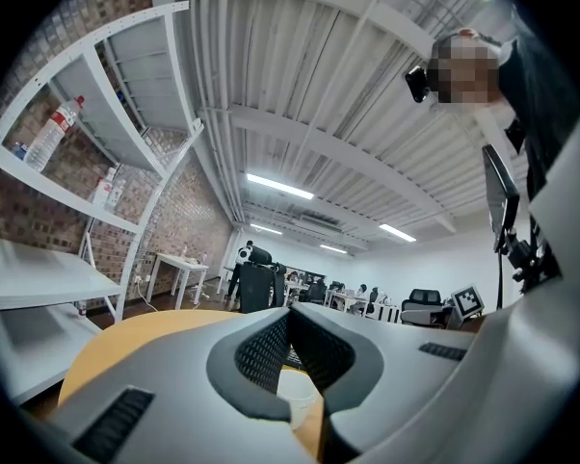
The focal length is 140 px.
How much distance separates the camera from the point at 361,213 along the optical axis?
10.953 ft

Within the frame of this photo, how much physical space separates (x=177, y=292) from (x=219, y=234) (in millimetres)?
2006

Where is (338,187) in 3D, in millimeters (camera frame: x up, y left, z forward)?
(878, -945, 2703)

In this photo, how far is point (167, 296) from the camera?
1785 millimetres

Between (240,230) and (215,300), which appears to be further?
(240,230)

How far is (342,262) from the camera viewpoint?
4.482 m

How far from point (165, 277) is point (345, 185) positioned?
346.9 centimetres

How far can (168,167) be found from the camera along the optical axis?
2.604 feet

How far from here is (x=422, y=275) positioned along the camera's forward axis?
272.8 cm

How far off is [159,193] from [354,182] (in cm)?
270.9

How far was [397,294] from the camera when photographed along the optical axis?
10.167ft

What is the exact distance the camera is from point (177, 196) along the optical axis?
1705 mm

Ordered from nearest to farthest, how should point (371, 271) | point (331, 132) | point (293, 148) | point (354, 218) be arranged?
point (331, 132), point (293, 148), point (354, 218), point (371, 271)

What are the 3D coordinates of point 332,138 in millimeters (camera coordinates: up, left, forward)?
(1243, -562, 1701)

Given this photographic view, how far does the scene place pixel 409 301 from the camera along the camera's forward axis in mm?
1127

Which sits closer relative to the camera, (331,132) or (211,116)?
(211,116)

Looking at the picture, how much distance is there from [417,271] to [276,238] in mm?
3993
